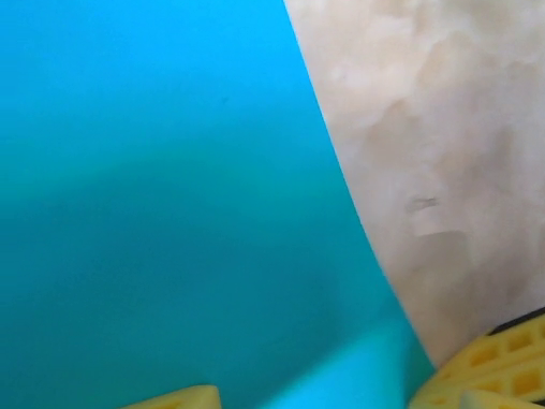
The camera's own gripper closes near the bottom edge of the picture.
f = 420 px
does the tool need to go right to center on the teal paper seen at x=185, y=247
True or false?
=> False.
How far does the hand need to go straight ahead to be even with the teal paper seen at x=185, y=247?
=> Estimated 13 mm.
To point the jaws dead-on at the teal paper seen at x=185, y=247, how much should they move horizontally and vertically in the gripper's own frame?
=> Move the gripper 33 mm left and 33 mm up.
